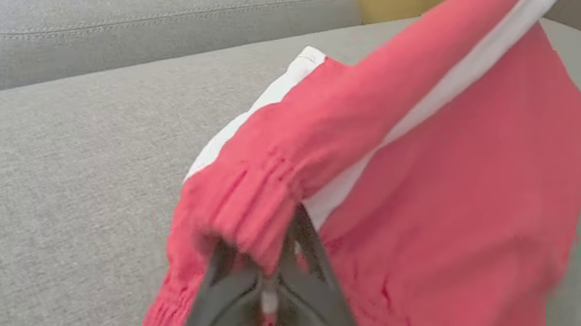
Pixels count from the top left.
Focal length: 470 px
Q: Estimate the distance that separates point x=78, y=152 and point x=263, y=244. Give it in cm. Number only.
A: 21.2
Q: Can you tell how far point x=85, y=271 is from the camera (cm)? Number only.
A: 19.7
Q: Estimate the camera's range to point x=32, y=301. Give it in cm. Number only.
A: 18.2
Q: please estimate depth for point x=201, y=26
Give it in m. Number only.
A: 0.581
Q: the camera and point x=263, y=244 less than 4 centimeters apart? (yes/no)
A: no
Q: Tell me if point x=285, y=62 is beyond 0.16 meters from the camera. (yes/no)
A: yes
